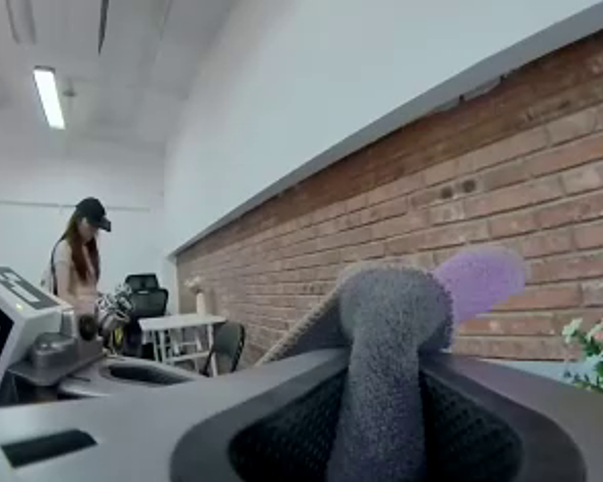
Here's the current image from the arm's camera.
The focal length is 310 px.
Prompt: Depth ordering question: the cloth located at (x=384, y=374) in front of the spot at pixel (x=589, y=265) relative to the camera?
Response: Yep.

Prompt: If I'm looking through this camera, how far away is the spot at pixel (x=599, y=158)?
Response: About 41 centimeters.

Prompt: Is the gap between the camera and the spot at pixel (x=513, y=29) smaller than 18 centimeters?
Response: Nope.

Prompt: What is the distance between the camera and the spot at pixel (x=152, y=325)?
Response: Looks like 255 centimeters.

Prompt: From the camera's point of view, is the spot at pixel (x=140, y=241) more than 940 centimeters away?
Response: Nope.

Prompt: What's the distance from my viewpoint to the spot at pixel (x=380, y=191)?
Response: I'd estimate 97 centimeters.

